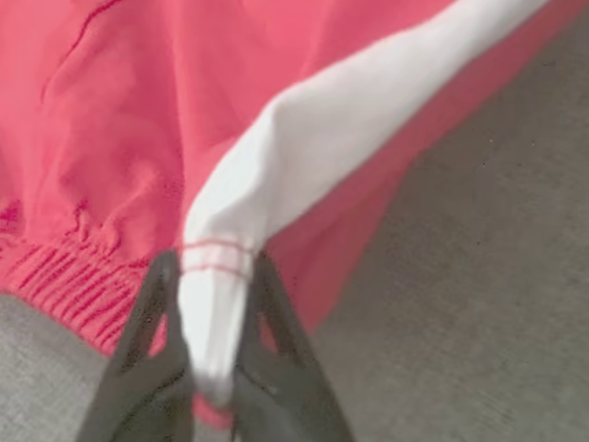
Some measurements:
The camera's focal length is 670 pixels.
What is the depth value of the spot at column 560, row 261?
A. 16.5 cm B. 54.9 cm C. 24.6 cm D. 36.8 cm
A. 16.5 cm
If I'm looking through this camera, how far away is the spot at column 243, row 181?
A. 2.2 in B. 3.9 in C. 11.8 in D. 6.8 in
B. 3.9 in
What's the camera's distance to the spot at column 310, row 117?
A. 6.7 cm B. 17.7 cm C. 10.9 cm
C. 10.9 cm
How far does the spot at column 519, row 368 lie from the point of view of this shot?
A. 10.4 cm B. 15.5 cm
B. 15.5 cm
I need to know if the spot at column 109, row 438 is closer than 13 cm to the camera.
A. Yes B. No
A. Yes
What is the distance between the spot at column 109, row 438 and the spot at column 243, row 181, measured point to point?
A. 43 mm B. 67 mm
A. 43 mm
